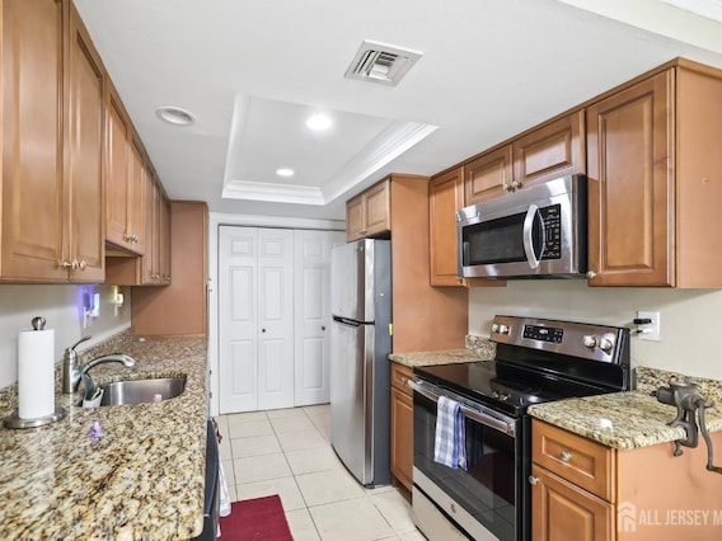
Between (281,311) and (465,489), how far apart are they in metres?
2.90

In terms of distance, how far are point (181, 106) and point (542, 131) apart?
1.62 meters

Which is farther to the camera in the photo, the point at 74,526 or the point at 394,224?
the point at 394,224

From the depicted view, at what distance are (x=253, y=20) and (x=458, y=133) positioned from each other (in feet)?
3.92

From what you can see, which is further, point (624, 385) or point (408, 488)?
point (408, 488)

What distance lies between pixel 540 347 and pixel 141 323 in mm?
3126

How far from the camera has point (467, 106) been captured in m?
1.70

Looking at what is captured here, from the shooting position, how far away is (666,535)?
4.45 ft

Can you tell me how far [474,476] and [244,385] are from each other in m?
2.98

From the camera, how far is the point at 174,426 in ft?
4.11

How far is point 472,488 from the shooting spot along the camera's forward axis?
72.8 inches

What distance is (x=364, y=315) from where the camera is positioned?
2.69m

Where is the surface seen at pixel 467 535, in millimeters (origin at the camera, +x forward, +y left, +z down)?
(1848, -487, 1222)

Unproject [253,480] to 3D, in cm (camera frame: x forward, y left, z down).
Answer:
(275, 76, 148)

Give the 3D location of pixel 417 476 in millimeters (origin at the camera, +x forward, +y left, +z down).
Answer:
(2250, -316, 1166)

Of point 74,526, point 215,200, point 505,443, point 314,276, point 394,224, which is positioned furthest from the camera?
point 314,276

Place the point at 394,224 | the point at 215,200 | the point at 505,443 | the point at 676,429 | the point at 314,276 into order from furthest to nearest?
the point at 314,276 → the point at 215,200 → the point at 394,224 → the point at 505,443 → the point at 676,429

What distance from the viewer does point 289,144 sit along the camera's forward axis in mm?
2475

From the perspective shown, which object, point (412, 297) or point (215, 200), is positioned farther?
point (215, 200)

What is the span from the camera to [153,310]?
3413 mm

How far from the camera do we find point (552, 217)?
179cm

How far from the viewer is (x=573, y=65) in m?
1.41

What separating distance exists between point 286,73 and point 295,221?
2976 mm
